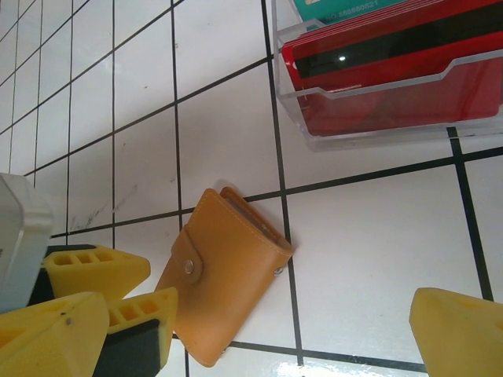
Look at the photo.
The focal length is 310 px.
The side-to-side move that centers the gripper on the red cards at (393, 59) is 2.4 in to the right.
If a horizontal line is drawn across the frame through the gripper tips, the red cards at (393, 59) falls above it.
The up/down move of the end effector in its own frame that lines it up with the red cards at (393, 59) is 2.5 in up.
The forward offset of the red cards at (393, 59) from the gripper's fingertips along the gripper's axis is 3.3 in.
